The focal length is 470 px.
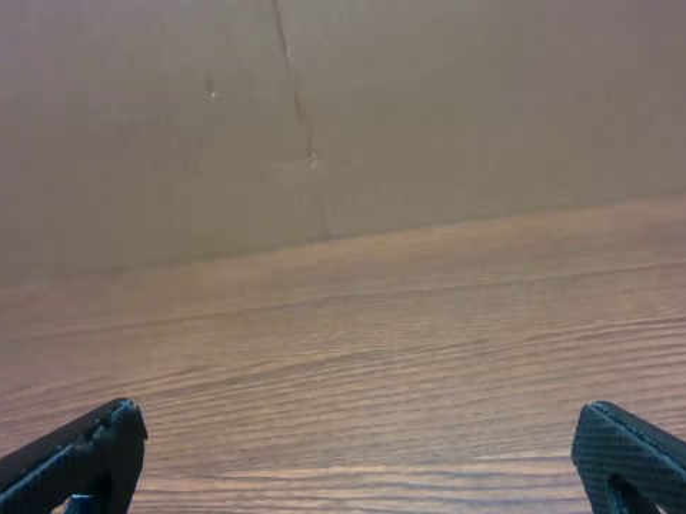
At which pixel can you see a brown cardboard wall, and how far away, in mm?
[333, 99], 558 mm

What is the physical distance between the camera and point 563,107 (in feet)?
1.756

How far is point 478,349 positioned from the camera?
0.384m

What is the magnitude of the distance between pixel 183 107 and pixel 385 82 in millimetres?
251

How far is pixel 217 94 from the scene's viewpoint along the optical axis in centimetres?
57.0

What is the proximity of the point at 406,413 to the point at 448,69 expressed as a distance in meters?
0.390

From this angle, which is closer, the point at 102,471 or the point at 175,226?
the point at 102,471

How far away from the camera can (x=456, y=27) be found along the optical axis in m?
0.509

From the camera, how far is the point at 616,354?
0.344m

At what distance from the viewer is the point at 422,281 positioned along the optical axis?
497 mm

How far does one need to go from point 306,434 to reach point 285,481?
0.040 metres

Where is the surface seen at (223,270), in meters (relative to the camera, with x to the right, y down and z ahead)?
(-0.159, 0.018, 0.630)

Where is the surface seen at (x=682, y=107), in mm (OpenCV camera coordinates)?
(396, -174, 521)

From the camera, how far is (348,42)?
528 mm

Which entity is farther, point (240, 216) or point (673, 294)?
point (240, 216)

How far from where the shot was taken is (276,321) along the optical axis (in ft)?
1.594

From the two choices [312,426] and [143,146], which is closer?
[312,426]

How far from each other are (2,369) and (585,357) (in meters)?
0.584
